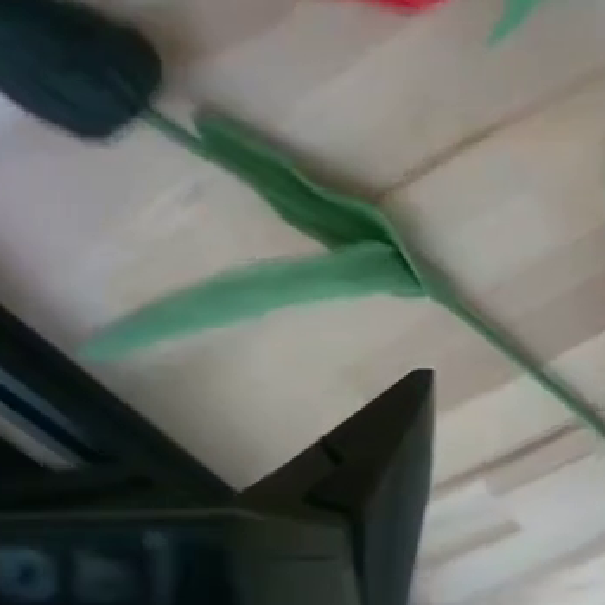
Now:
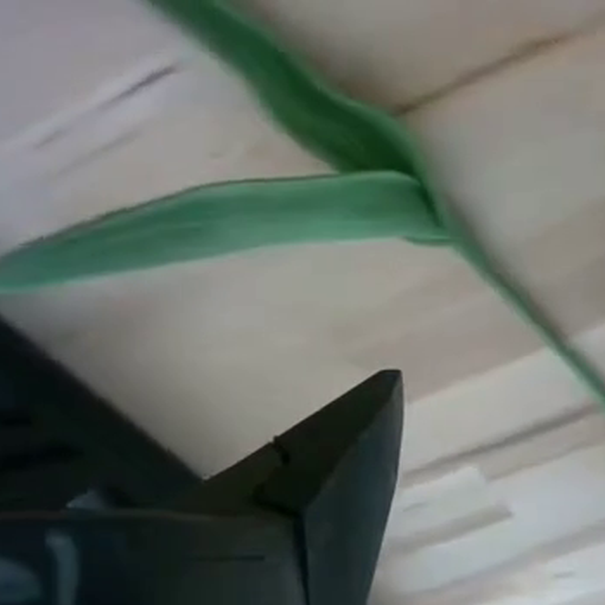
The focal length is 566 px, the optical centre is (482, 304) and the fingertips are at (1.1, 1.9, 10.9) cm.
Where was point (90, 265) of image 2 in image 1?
[160, 333]
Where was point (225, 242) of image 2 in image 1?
[252, 308]
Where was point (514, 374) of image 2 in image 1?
[502, 397]
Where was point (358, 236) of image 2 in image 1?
[353, 295]
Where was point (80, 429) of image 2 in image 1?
[153, 464]
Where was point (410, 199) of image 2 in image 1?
[391, 263]
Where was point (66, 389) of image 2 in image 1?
[142, 432]
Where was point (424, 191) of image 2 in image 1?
[401, 255]
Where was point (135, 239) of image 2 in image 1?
[190, 310]
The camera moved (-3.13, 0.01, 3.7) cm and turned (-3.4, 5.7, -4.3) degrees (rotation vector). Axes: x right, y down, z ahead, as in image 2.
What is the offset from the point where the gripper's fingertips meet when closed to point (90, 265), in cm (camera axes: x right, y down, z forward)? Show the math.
Match in image 1: (160, 333)
Lens distortion: small
With the camera's turn undone = (160, 333) rotated by (3.4, -5.7, 4.3) degrees = (81, 272)
Disparity in x = 81 - 90 = -9 px, too small to triangulate
Depth by eye ≈ 10.4 cm
Right of the camera = (x - centre x) × depth / focal length = (90 - 482) × 10.4 / 566 = -7.2 cm
Down from the camera = (y - centre y) × depth / focal length = (265 - 304) × 10.4 / 566 = -0.7 cm
Offset = (right, down, depth) - fingertips = (-7.2, -0.7, 10.4) - (1.1, 1.9, 10.9) = (-8.3, -2.6, -0.5) cm
Between the fingers? no
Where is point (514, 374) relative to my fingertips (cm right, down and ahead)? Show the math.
Match in image 1: (502, 397)
Lens distortion: small
With the camera's turn undone = (502, 397) rotated by (3.4, -5.7, 4.3) degrees = (440, 362)
Disparity in x = 440 - 514 = -74 px
Pixels from centre = 440 - 482 = -42 px
Depth = (focal length × move right - pixels from centre × move ahead) / disparity = (566 × (-3.13) - (-42) × 3.7) / (-74) = (-1771.58 - (-155.4)) / (-74) = -1616.18 / (-74) = 21.8 cm
Right of the camera = (x - centre x) × depth / focal length = (514 - 482) × 21.8 / 566 = 1.2 cm
Down from the camera = (y - centre y) × depth / focal length = (374 - 304) × 21.8 / 566 = 2.7 cm
Offset = (right, down, depth) - fingertips = (1.2, 2.7, 21.8) - (1.1, 1.9, 10.9) = (0.1, 0.8, 10.9) cm
Between the fingers? no
